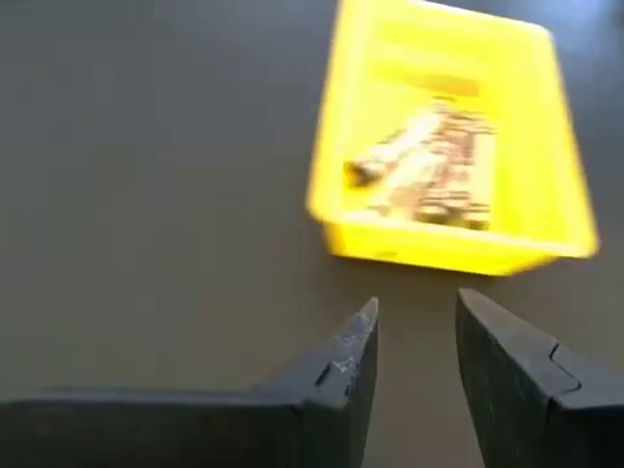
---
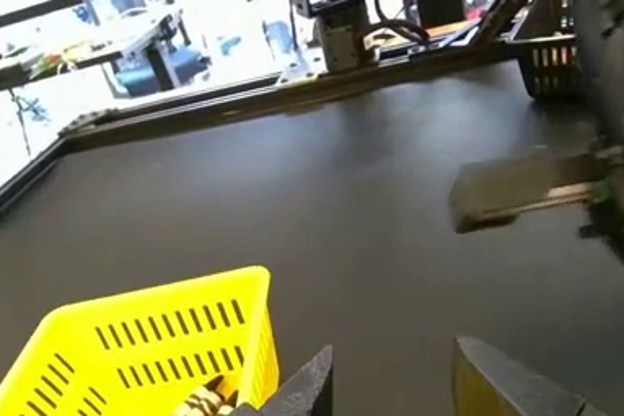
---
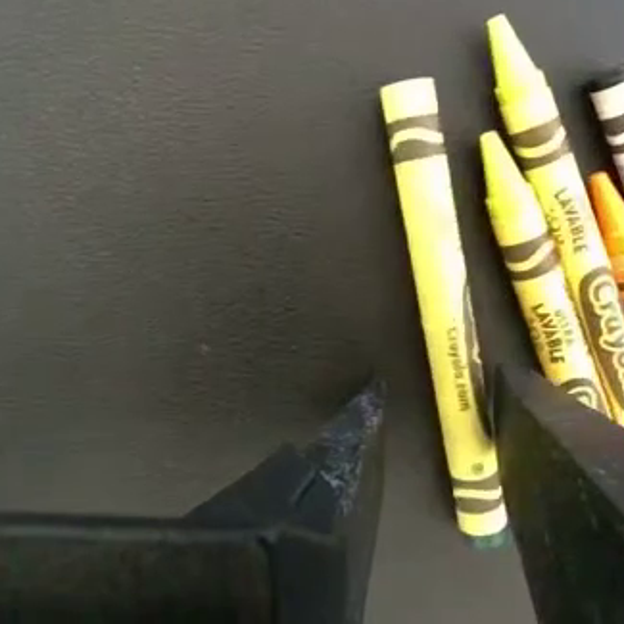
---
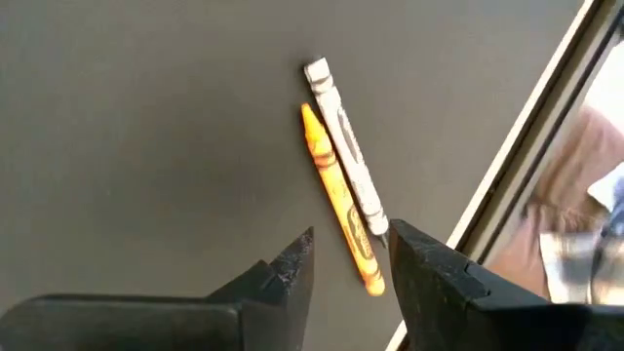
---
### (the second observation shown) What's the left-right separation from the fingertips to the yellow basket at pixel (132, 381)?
The TCP must translate sideways to align with the yellow basket at pixel (132, 381), by 111 mm left.

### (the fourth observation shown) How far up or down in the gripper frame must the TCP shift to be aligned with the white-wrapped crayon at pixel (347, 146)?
To line the gripper up with the white-wrapped crayon at pixel (347, 146) in its own frame, it must move 24 mm up.

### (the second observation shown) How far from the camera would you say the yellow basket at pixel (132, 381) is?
The distance between the lens and the yellow basket at pixel (132, 381) is 266 mm.

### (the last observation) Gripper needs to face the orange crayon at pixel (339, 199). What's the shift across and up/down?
The lateral and vertical move bringing the gripper in line with the orange crayon at pixel (339, 199) is 0 mm left and 3 mm up.

